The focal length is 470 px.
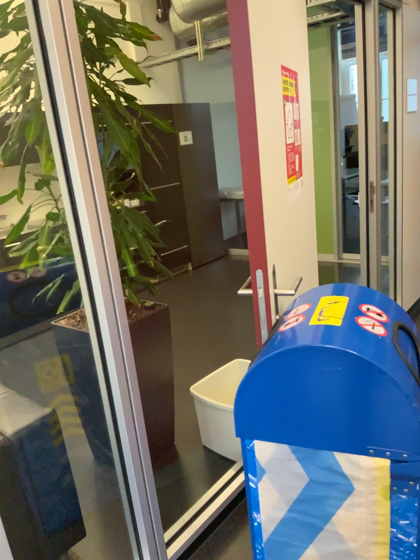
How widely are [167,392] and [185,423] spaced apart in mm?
165

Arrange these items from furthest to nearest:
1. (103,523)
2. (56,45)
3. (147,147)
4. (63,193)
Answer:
(103,523)
(147,147)
(63,193)
(56,45)

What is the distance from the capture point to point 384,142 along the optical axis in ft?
10.3

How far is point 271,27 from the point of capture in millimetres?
1504

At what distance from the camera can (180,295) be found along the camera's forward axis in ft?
6.68

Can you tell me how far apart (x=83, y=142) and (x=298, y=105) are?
734 millimetres

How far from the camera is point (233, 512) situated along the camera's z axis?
6.49 ft

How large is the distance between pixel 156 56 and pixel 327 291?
1.20 m

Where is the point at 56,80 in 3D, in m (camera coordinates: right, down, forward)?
(-0.39, -0.51, 1.21)

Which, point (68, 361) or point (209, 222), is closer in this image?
point (68, 361)

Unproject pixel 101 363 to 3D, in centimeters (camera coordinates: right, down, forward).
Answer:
(-33, 25, 144)

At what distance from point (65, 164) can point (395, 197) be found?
257cm

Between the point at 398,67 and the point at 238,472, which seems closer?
the point at 238,472

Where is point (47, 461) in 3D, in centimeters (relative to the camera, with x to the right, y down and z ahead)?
(-56, 62, 163)

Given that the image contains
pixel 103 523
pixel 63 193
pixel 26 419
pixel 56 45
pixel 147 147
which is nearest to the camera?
pixel 56 45

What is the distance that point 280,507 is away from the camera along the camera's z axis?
1.05 m

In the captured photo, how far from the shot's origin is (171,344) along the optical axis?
6.82ft

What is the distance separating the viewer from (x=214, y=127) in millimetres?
1939

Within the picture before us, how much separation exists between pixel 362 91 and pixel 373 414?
2.30 m

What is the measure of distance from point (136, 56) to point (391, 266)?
2325 millimetres

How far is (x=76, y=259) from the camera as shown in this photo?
1.34 m

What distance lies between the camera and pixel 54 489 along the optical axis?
1666 millimetres

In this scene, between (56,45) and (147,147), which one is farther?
(147,147)
